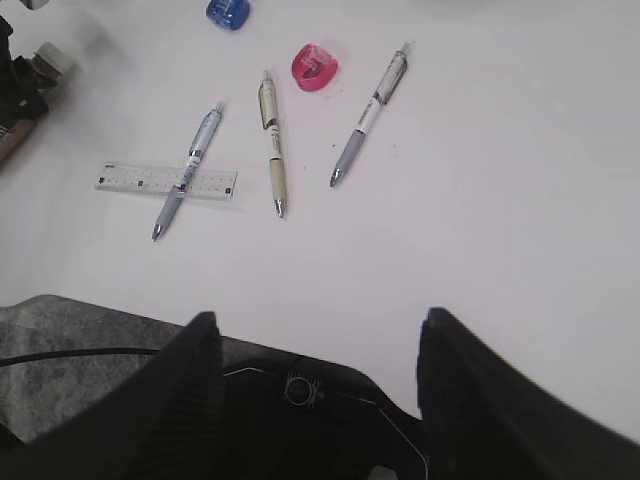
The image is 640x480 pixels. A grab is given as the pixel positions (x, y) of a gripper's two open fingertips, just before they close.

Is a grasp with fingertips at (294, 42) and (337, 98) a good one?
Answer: Yes

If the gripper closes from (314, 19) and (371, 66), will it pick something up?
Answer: No

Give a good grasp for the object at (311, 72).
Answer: [[286, 86], [345, 54]]

